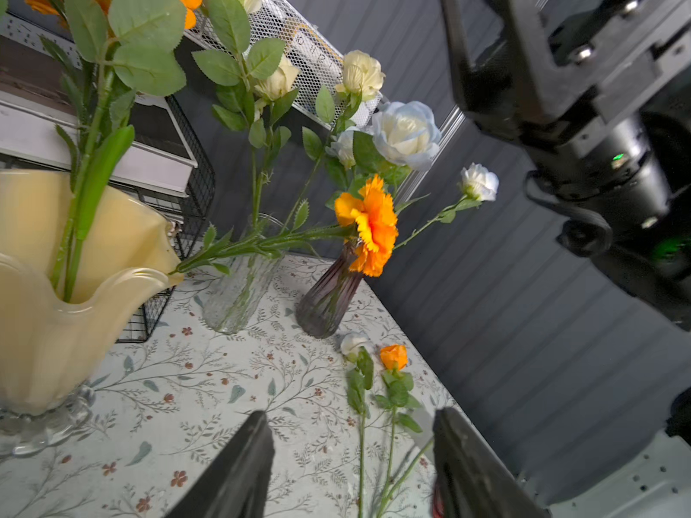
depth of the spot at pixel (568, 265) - 25.8 inches.
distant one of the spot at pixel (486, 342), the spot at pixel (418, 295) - The spot at pixel (418, 295).
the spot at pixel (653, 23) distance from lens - 4.7 inches.
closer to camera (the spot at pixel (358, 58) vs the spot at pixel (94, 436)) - The spot at pixel (94, 436).
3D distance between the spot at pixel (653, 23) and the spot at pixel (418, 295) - 32.1 inches.
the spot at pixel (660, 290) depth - 7.6 inches.
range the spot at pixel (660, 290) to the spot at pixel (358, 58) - 17.5 inches.
